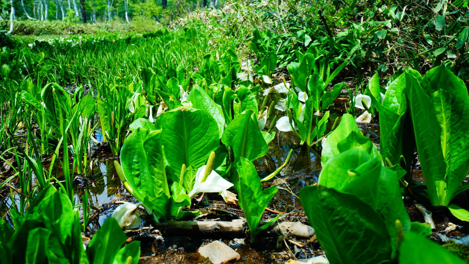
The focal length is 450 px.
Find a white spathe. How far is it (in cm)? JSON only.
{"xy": [208, 183], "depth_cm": 103.6}
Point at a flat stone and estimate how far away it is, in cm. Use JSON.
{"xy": [218, 253], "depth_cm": 98.0}
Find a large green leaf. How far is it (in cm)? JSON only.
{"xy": [427, 140], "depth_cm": 100.6}
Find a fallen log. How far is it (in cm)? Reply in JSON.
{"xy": [227, 228], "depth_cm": 105.5}
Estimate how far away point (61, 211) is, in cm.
80.7
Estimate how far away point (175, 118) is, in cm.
109.6
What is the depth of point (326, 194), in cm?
72.0
